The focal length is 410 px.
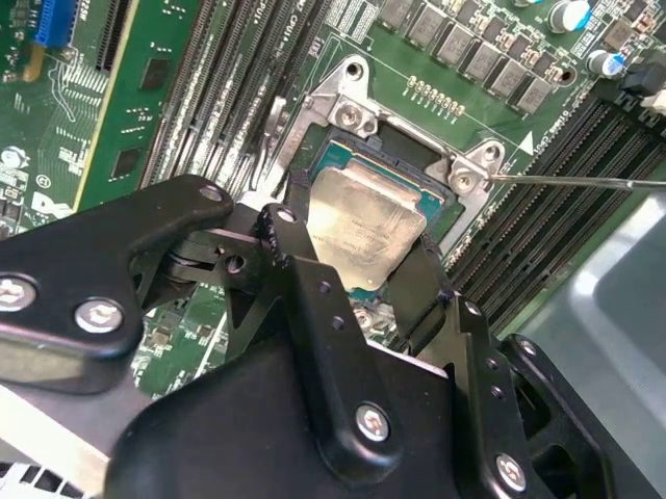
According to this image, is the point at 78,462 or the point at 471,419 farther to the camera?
the point at 471,419

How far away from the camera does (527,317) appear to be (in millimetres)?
179

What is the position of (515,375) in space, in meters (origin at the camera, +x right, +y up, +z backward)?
(0.048, -0.034, -0.108)

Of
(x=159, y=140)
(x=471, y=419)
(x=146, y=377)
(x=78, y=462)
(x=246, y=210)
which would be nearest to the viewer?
(x=78, y=462)

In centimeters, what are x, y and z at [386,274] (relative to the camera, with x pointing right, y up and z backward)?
(2.1, -1.0, -15.4)

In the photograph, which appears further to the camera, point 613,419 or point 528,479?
point 613,419

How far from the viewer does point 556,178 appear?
11.9cm

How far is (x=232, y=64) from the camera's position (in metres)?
0.13

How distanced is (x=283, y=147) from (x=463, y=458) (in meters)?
0.11

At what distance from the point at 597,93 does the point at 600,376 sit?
9.6 centimetres

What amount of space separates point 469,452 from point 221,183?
0.12 m

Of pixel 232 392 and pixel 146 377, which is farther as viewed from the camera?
pixel 146 377

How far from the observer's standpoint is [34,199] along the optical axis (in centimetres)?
15.4

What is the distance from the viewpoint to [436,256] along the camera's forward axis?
141 millimetres

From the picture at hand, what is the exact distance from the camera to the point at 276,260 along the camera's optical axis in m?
0.10

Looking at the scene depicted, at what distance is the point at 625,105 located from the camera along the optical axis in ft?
0.41

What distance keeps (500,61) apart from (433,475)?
11.8 centimetres

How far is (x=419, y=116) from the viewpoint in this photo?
0.14 metres

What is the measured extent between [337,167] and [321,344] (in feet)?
0.26

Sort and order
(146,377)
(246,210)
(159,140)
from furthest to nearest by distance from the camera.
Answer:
(146,377) → (159,140) → (246,210)

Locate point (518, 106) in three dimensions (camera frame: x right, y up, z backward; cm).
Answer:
(6.1, 4.6, -13.3)

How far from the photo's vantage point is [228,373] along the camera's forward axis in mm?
66

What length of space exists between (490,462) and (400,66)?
11.3 centimetres
